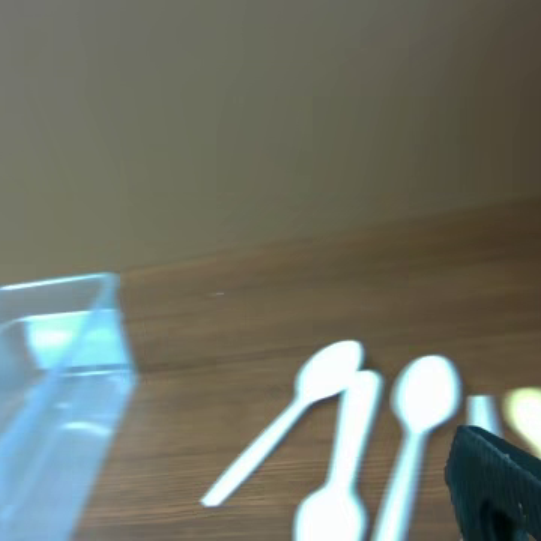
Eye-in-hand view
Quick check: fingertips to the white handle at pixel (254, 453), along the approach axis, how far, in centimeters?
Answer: 17.8 centimeters
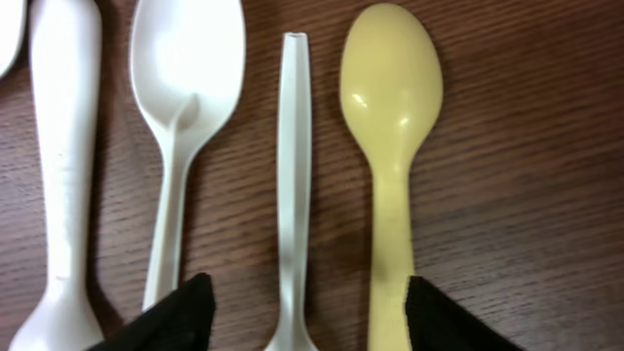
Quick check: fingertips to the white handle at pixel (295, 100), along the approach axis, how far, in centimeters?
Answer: 4.0 centimeters
